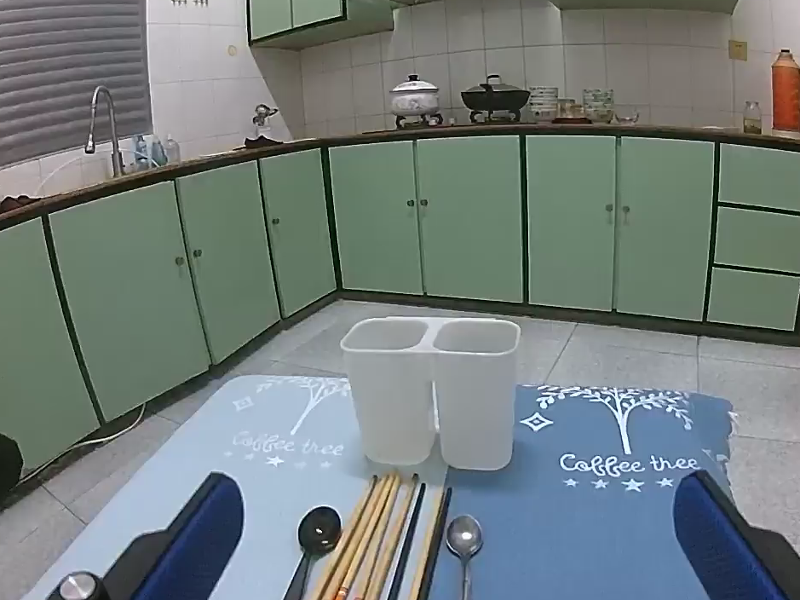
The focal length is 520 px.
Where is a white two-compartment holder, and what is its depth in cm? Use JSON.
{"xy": [407, 370], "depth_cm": 43.5}
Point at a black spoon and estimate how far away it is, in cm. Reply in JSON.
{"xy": [318, 531], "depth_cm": 38.3}
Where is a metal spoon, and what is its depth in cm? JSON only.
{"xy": [464, 531], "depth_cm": 38.7}
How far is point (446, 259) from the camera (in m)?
2.23
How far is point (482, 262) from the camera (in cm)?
216.3
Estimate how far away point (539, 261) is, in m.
2.06
